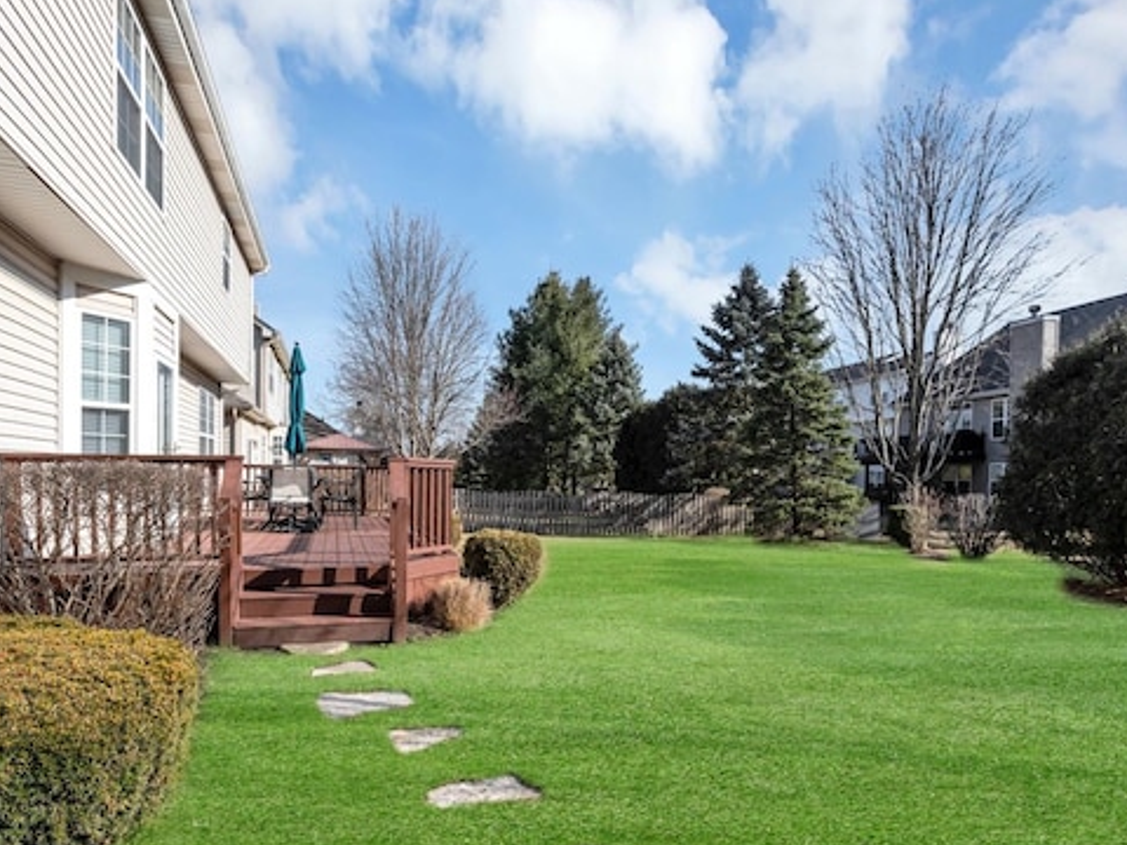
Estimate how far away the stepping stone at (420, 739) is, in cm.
438.7
